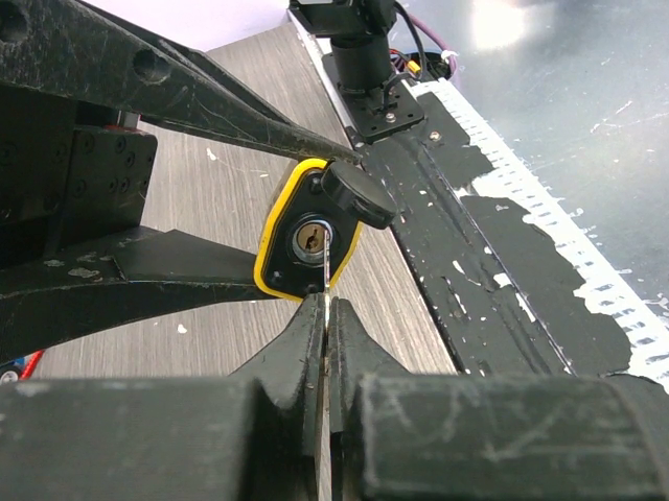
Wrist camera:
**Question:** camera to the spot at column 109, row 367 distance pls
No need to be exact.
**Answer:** 363 millimeters.

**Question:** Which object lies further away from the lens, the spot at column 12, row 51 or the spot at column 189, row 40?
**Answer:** The spot at column 189, row 40.

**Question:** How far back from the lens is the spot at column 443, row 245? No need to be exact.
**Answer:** 365 millimeters.

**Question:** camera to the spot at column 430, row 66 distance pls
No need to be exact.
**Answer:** 533 millimeters.

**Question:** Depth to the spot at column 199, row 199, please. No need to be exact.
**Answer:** 475 millimeters.

